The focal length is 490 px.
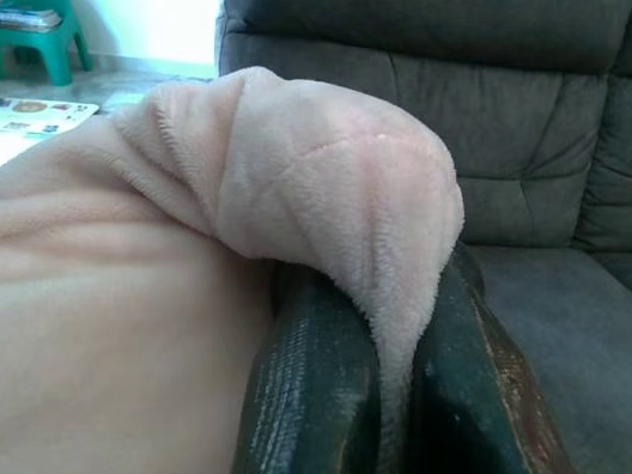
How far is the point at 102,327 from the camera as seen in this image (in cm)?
9.1

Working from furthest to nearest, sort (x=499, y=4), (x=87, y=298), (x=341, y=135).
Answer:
(x=499, y=4)
(x=87, y=298)
(x=341, y=135)

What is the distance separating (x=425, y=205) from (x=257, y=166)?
0.088ft

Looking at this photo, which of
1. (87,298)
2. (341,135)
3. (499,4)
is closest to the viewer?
(341,135)

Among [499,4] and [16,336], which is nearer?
[16,336]

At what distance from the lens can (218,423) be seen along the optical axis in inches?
3.36

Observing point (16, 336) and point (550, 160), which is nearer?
point (16, 336)

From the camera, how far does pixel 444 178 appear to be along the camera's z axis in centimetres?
7.1

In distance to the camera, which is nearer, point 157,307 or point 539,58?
point 157,307

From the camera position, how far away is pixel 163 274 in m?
0.098

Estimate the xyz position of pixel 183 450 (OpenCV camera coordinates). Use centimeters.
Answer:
(-2.1, 3.5, 8.1)

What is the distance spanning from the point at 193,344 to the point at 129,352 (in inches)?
0.44

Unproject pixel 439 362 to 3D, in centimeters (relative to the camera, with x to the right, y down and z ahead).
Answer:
(1.5, 1.5, 5.7)

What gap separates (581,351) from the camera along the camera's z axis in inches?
25.31

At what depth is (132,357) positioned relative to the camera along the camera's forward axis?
0.296 feet

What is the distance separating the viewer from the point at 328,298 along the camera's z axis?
65 millimetres

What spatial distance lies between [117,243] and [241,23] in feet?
2.551

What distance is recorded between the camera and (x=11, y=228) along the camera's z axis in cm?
10.0

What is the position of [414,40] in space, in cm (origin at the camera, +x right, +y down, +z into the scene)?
(16.4, -32.6, 78.7)

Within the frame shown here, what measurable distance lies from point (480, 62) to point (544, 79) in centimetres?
12.5

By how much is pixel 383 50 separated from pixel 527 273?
0.441m

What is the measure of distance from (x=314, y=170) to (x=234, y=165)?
0.074 ft

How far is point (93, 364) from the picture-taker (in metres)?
0.087
